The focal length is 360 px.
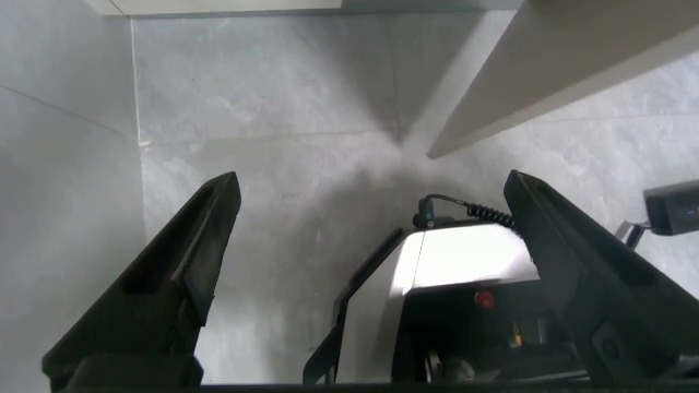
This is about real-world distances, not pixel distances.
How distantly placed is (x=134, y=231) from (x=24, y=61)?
0.361m

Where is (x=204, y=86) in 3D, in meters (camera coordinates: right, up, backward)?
(-0.309, 0.253, -0.770)

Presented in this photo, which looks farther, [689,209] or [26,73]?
[689,209]

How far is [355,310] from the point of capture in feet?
1.793

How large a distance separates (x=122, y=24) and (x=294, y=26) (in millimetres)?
341

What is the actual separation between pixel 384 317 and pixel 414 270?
0.279 feet

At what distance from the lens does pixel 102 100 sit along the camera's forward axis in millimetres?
628

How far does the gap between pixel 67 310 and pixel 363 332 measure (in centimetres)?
44.1

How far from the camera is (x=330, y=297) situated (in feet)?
2.614

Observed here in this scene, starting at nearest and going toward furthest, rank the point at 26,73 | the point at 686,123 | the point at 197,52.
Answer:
the point at 26,73, the point at 197,52, the point at 686,123

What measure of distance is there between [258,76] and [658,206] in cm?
97.4

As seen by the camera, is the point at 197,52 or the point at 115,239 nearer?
the point at 115,239

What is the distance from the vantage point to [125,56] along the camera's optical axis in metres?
0.693

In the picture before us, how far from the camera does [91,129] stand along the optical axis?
0.596 meters

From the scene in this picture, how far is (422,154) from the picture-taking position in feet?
2.665

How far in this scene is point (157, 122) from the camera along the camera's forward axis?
761 mm

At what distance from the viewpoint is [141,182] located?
758 mm

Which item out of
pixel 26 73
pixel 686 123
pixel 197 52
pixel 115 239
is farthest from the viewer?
pixel 686 123

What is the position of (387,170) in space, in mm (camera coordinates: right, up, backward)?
(91, 73, -807)

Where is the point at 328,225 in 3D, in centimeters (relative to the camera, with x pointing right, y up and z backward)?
(-4.1, -5.0, -79.8)

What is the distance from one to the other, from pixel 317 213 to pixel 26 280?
1.618ft

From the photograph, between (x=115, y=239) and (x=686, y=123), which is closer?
(x=115, y=239)

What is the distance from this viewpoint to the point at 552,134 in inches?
33.03
